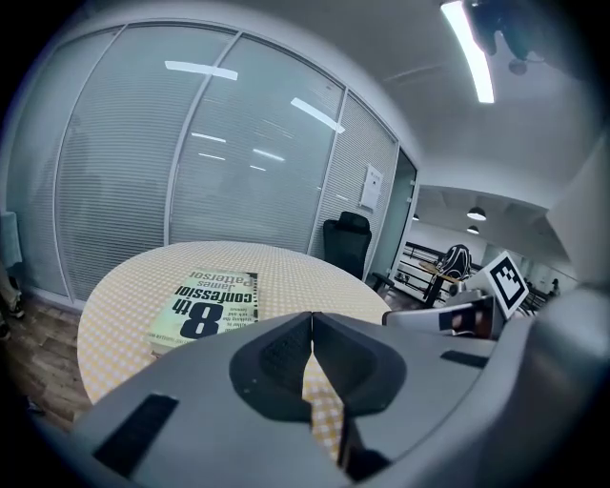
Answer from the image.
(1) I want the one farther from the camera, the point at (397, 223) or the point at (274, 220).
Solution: the point at (397, 223)
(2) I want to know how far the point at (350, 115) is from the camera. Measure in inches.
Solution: ~43.6 inches
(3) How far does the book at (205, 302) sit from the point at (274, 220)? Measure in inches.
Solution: ~35.0 inches
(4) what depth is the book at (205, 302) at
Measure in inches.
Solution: ~8.9 inches
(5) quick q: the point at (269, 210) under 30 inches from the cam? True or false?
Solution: false
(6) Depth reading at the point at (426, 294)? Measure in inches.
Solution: ~80.7 inches
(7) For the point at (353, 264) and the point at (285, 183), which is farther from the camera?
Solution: the point at (353, 264)
